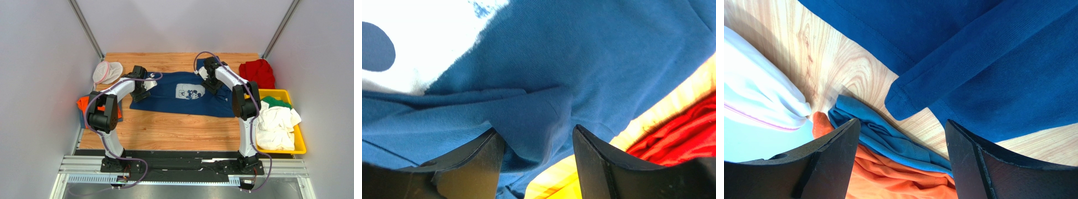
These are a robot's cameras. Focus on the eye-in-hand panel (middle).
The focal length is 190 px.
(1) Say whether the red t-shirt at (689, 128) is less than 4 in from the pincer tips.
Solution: nope
